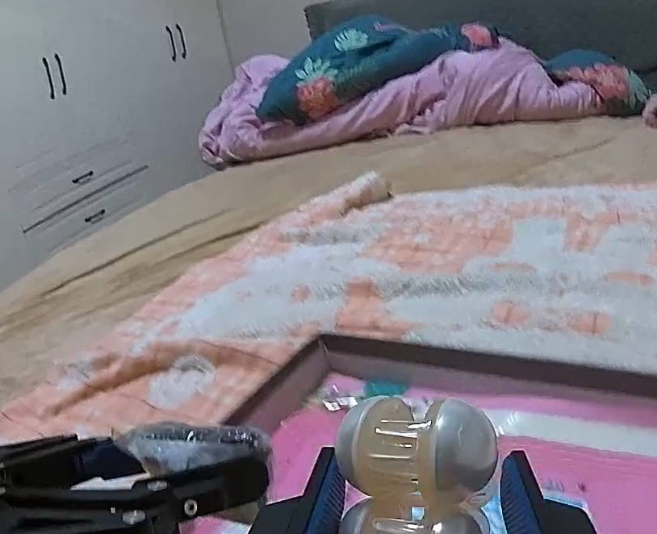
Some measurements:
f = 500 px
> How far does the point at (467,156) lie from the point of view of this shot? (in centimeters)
105.4 centimeters
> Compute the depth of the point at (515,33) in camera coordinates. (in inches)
68.6 inches
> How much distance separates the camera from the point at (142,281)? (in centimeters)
79.7 centimeters
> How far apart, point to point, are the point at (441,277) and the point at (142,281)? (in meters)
0.524 meters
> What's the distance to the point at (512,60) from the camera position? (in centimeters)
134.4 centimeters
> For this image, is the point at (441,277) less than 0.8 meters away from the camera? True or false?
True
